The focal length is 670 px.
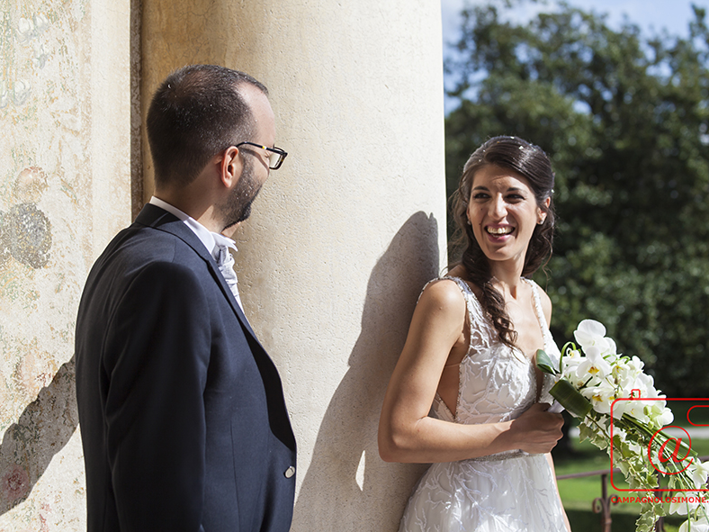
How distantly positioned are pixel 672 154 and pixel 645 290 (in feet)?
10.5

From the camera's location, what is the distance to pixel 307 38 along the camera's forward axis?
7.33 ft

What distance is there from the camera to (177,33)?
234 cm

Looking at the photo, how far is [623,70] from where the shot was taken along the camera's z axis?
1522 cm

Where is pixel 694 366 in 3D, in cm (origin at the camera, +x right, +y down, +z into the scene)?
(724, 215, 1432)

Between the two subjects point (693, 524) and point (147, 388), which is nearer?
point (147, 388)

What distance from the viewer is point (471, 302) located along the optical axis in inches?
92.7

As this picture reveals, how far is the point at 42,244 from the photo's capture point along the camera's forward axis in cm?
213

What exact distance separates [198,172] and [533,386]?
1465 millimetres

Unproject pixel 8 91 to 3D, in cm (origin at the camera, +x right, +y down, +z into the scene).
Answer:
(-106, -53, 204)

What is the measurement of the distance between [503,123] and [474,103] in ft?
2.92

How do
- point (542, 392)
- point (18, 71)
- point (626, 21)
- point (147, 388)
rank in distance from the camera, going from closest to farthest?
point (147, 388) → point (18, 71) → point (542, 392) → point (626, 21)

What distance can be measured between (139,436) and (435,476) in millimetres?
1369

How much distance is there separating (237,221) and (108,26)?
121 cm

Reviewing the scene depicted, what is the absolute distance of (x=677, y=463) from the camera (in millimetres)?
2210

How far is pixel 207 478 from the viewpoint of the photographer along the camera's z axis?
1.46 metres

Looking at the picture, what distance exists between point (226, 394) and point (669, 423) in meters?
1.57

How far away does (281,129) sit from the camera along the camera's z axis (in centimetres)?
220

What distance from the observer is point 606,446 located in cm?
223

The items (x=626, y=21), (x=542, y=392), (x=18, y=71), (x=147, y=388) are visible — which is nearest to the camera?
(x=147, y=388)

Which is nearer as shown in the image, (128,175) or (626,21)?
(128,175)

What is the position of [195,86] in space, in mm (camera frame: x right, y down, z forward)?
(-383, -432, 1614)

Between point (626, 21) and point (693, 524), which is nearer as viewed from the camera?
point (693, 524)
